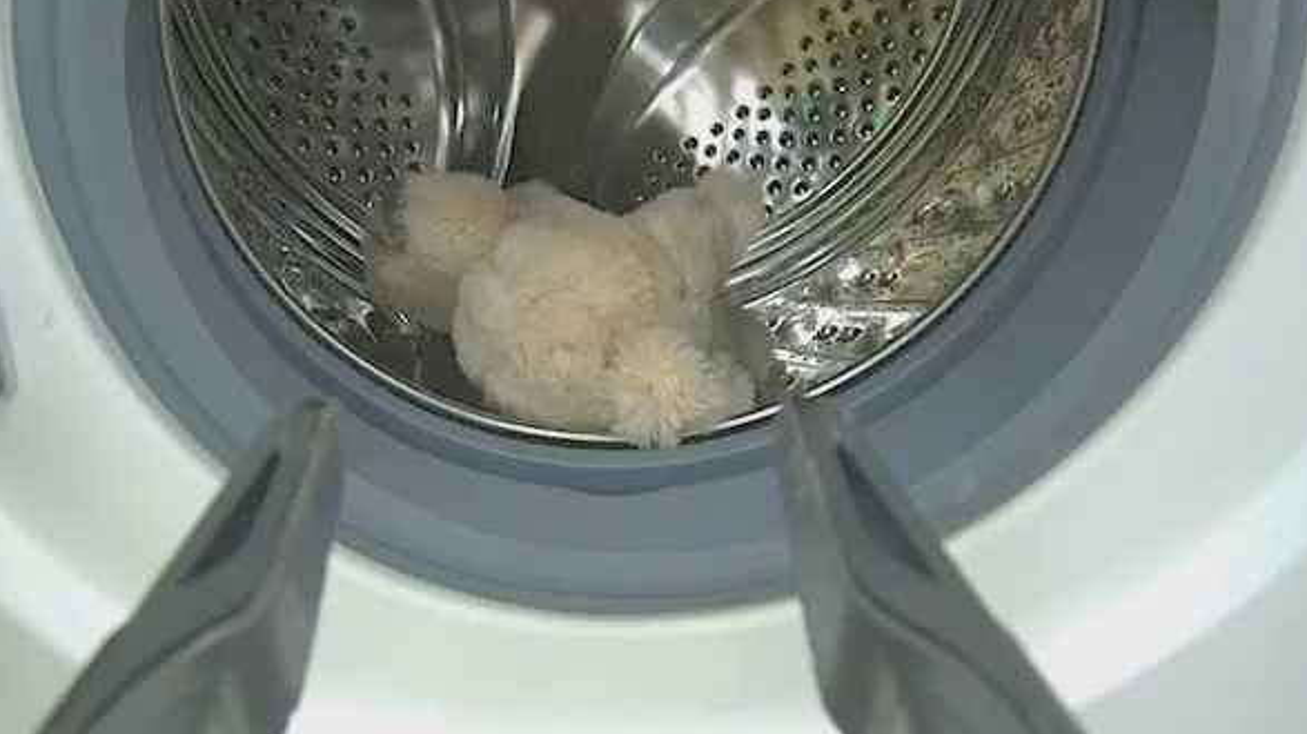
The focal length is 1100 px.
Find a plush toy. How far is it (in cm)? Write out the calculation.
Location: (562, 288)
Endpoints: (399, 311), (720, 308)
Size in pixels = sqrt((720 - 399)**2 + (311 - 308)**2) = 321 px
True size ~ 14.2 cm
Distance = focal length * true size / size in pixels = 1100 * 14.2 / 321 = 48.7 cm
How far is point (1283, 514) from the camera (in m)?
0.358
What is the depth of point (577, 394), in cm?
45.2
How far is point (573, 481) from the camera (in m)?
0.429
